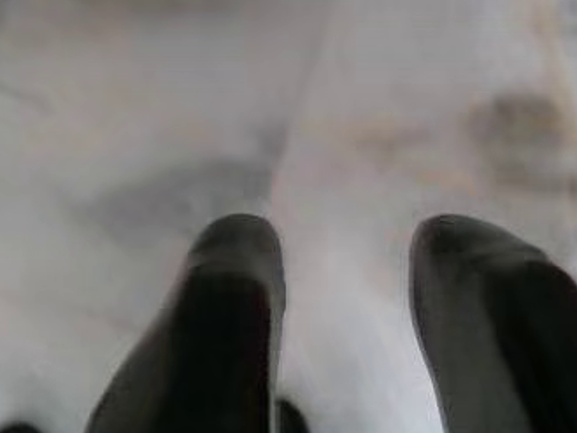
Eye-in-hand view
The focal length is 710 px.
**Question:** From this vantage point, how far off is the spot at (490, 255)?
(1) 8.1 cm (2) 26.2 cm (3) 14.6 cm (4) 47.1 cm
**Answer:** 1

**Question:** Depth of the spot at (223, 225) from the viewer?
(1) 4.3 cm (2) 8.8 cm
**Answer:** 2

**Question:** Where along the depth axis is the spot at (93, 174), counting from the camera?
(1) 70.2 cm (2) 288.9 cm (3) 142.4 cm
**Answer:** 1

